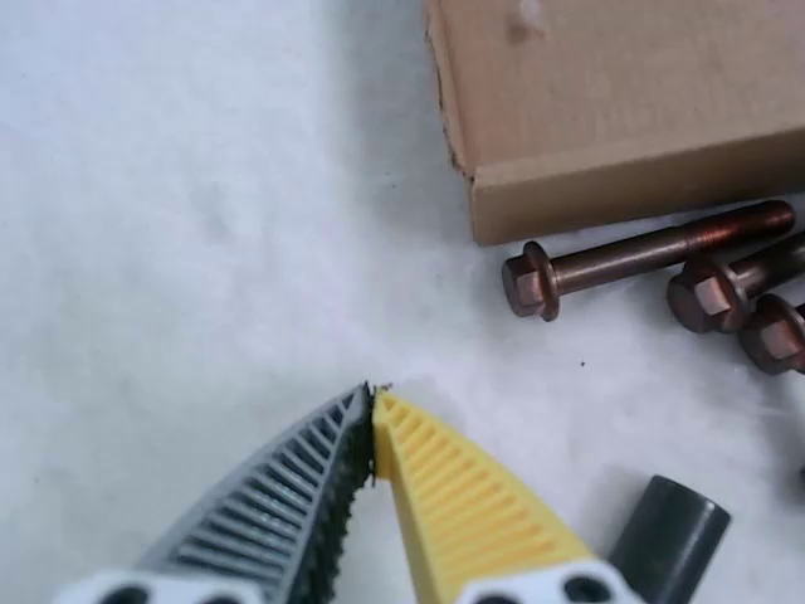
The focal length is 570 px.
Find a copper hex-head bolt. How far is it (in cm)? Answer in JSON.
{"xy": [772, 336], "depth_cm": 11.8}
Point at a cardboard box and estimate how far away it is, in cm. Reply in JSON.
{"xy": [624, 110], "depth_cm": 14.8}
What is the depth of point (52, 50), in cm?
17.8
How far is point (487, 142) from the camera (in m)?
0.149
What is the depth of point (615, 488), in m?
0.132
